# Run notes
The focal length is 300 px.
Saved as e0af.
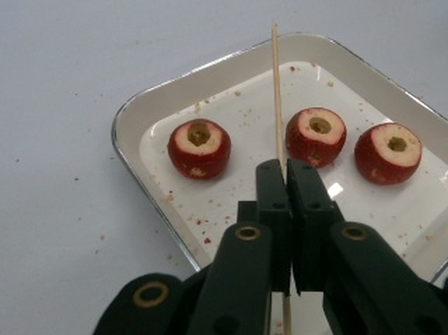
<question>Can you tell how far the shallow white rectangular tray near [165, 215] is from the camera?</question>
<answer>0.132 metres</answer>
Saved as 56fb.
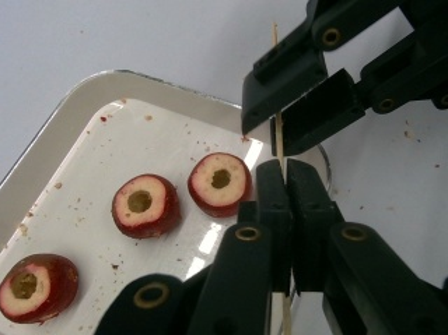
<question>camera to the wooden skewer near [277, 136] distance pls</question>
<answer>0.124 metres</answer>
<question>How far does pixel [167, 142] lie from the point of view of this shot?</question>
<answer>0.174 metres</answer>
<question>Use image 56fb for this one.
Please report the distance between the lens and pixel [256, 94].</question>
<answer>0.113 metres</answer>
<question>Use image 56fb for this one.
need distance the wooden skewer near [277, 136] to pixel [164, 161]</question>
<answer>0.072 metres</answer>
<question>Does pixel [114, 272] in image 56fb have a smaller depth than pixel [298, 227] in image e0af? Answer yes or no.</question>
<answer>No</answer>
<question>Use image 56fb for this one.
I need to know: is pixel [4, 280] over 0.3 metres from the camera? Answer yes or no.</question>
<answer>No</answer>
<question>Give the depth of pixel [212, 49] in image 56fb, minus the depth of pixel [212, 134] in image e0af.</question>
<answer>0.059 metres</answer>
